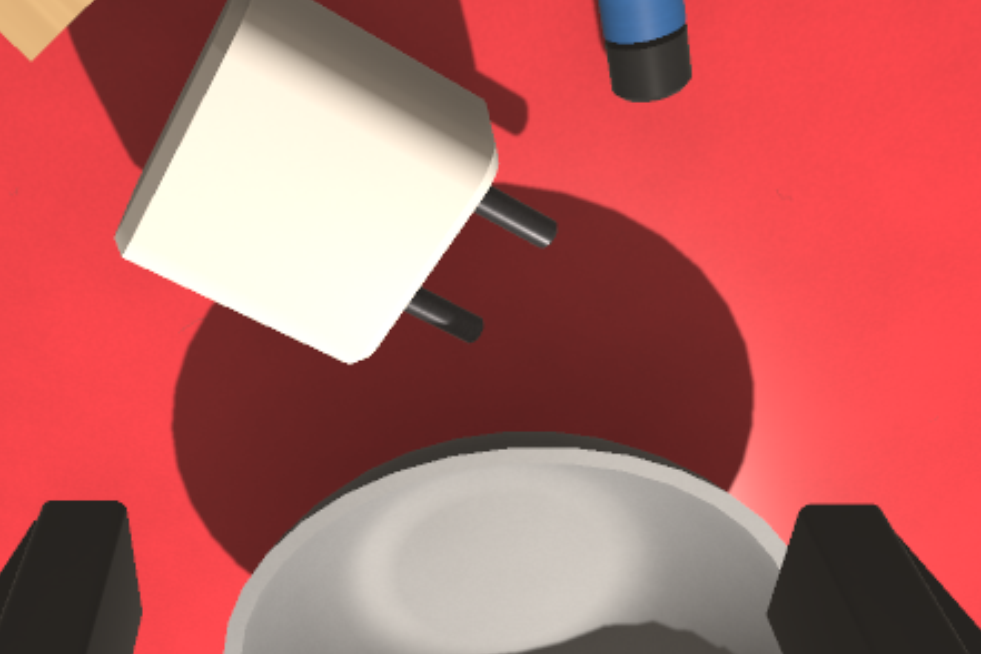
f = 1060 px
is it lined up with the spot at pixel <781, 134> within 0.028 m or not No.
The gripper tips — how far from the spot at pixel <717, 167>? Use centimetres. 9.2 cm.
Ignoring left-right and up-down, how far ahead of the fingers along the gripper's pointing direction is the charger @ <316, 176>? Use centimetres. 5.6 cm.
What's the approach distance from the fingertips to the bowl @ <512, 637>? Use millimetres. 78 mm.
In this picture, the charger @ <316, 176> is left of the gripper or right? Left.
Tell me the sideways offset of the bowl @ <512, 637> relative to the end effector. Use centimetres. 2.1 cm right.
